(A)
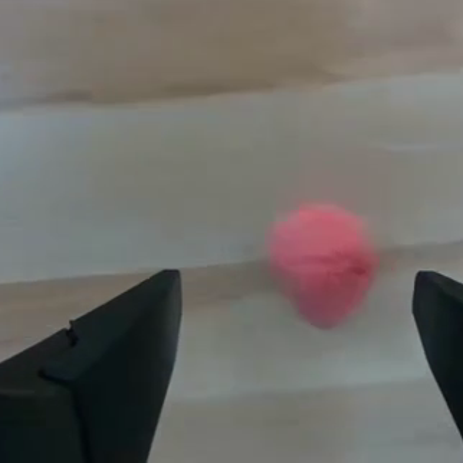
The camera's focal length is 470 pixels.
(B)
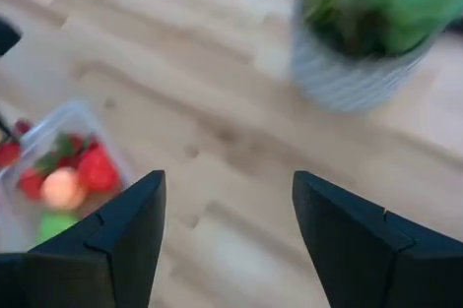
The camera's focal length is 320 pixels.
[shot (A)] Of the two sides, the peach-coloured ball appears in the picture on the right.
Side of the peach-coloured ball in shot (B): left.
